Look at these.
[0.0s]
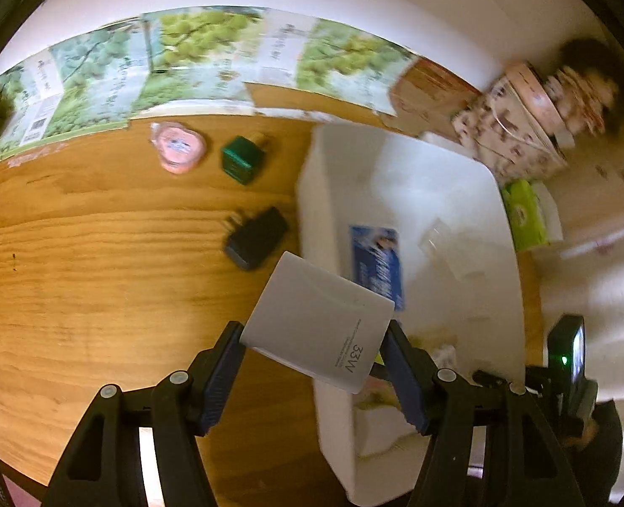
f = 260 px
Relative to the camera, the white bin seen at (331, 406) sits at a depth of one hundred sixty-nine millimetres.
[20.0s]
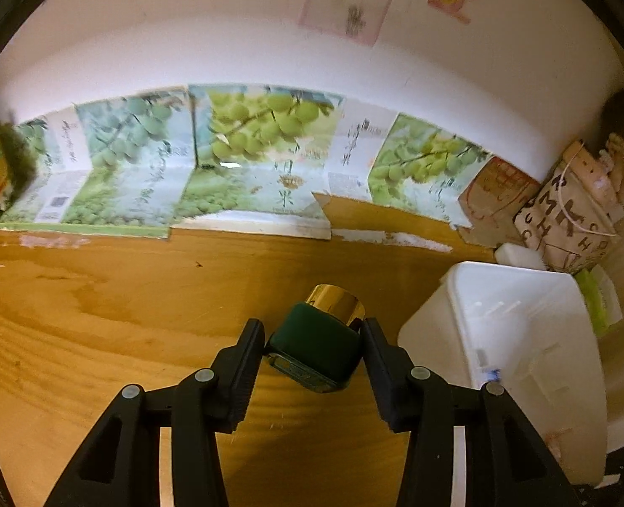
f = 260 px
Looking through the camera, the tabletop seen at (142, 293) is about one hundred seventy-three millimetres away.
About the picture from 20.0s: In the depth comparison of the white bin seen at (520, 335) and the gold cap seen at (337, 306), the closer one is the gold cap.
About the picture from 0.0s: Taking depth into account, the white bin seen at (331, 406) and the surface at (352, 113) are three hundred forty-six millimetres apart.
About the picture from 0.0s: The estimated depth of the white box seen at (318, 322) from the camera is one hundred millimetres.
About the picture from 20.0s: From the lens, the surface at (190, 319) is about one hundred seventy-two millimetres away.
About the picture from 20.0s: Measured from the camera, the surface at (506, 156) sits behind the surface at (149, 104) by seventy-seven millimetres.
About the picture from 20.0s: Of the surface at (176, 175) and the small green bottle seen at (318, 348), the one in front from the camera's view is the small green bottle seen at (318, 348).
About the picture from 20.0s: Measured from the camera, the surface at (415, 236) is two hundred seventy-nine millimetres away.
